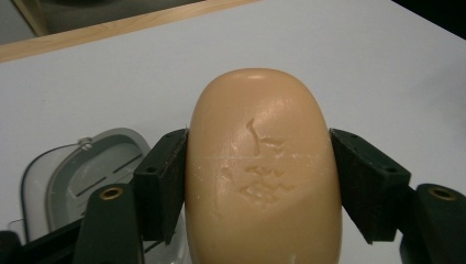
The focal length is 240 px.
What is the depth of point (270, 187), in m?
0.07
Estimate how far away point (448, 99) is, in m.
0.31
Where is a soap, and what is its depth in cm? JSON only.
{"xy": [263, 206], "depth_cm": 7.2}
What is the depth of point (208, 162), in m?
0.08
